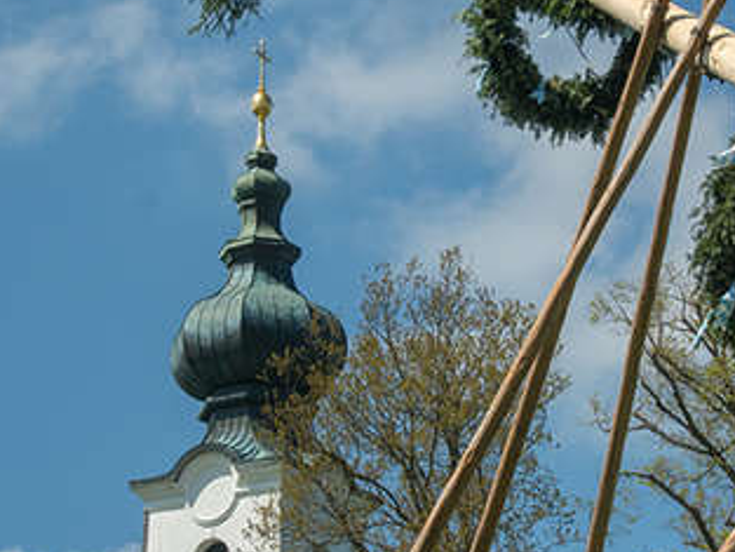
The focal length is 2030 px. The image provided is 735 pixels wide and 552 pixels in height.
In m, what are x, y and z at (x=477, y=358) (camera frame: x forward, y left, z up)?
(20.78, -1.13, -0.84)

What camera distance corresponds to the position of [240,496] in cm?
3411

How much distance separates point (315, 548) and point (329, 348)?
8.77 feet

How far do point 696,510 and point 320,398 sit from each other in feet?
15.0

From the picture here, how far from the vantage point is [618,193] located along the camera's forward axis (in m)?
8.92

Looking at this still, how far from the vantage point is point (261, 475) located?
33959 millimetres

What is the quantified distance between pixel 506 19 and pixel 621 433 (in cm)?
230

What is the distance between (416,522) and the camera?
65.8 ft

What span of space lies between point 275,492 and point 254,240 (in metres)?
5.29

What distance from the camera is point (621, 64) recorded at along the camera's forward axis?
32.2 feet

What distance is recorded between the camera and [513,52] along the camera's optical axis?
9.98 m

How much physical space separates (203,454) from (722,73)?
1052 inches

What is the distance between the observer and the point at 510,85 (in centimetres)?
1003

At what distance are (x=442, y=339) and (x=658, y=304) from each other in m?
2.78

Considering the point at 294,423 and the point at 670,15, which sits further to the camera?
the point at 294,423

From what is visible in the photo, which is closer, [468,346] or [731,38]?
[731,38]

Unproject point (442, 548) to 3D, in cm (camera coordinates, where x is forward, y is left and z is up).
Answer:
(1935, -72, -260)

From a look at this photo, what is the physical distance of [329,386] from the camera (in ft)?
71.9

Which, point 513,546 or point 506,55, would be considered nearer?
point 506,55

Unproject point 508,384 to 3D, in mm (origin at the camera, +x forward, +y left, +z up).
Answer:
(8884, -619, -475)

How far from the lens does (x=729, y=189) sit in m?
8.22
